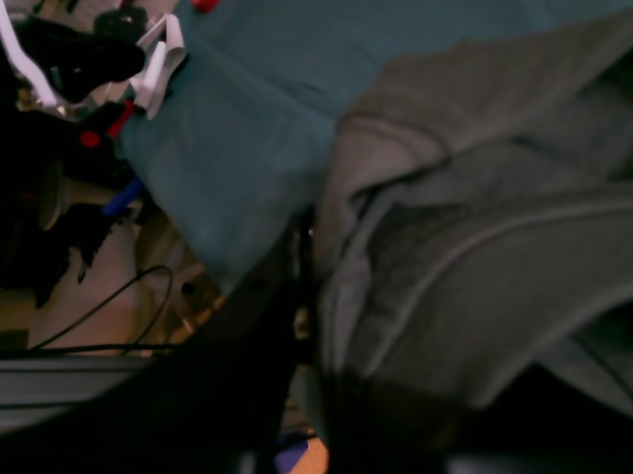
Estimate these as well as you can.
pixel (464,9) z-depth ... 9.9 inches
pixel (216,96)–pixel (299,25) distance ... 4.5 inches
depth at pixel (145,73) ... 19.1 inches
distant one of pixel (537,25), pixel (216,96) ... Pixel (216,96)
d(pixel (306,107), pixel (464,9)) ... 5.3 inches
depth at pixel (299,25) ... 14.3 inches
depth at pixel (306,107) ... 12.7 inches
pixel (288,122) / pixel (145,73) distance ... 10.1 inches
